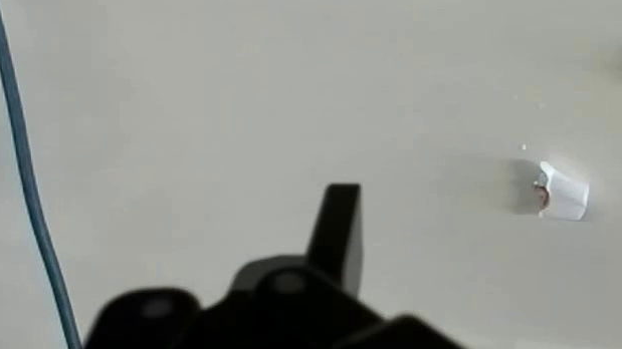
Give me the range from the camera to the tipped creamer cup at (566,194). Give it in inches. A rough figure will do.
Approx. 19 inches.
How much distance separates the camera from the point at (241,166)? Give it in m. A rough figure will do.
Approx. 0.60 meters.
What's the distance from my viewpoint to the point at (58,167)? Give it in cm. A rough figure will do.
Approx. 66 centimeters.
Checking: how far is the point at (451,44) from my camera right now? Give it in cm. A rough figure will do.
Approx. 49 centimeters.
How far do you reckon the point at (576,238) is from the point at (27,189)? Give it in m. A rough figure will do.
Approx. 0.39 meters.
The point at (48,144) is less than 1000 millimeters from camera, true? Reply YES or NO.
YES.
